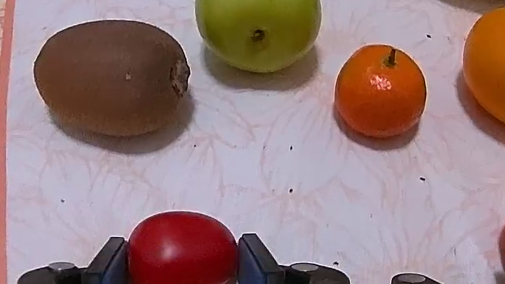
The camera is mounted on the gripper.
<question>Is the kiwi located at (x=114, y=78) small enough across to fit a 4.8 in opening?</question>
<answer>yes</answer>
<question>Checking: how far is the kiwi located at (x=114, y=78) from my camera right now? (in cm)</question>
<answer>18.0 cm</answer>
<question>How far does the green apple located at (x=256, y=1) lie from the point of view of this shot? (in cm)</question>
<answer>18.8 cm</answer>
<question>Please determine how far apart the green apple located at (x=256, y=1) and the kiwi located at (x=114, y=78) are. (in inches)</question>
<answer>2.5 in</answer>
